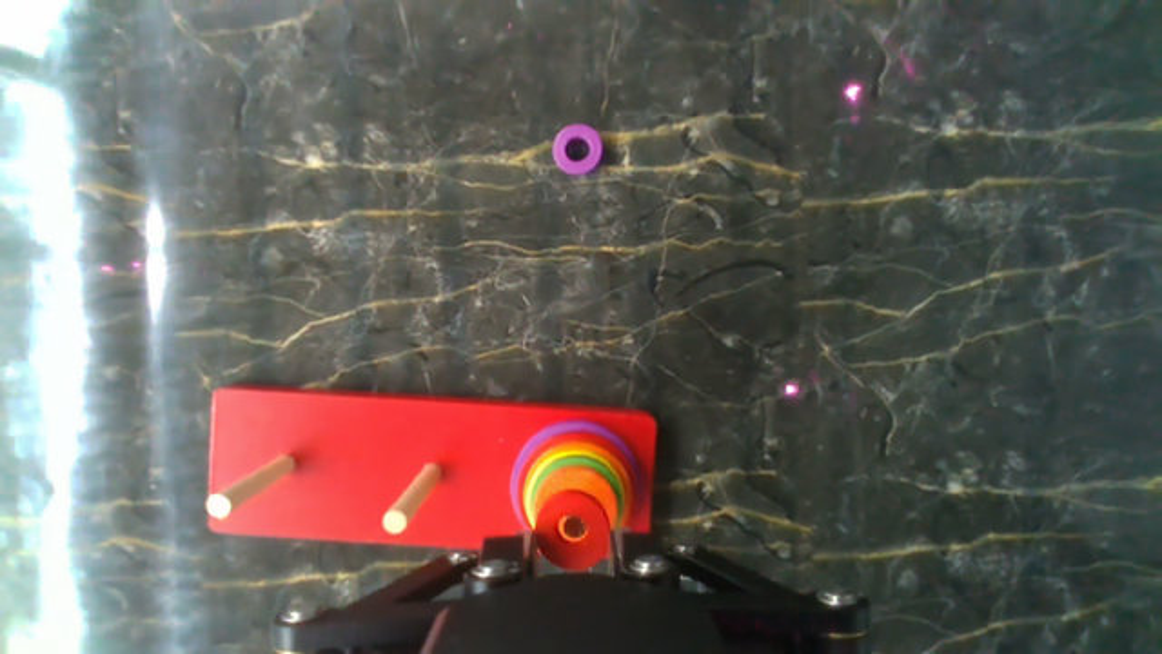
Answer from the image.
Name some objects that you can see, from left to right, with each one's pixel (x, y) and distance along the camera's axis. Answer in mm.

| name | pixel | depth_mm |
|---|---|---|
| red peg board | [353, 453] | 329 |
| purple ring | [585, 133] | 325 |

